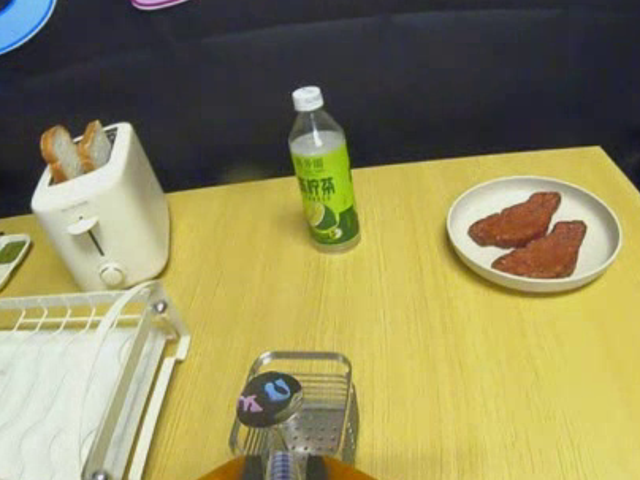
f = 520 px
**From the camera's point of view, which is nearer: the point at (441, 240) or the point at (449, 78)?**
point at (441, 240)

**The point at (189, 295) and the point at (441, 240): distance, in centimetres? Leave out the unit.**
30.0

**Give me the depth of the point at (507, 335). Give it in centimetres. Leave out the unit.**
45.3

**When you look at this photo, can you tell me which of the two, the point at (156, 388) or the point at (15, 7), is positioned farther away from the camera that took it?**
point at (15, 7)

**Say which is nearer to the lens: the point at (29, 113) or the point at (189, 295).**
point at (189, 295)

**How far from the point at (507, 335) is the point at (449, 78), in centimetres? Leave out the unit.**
50.1

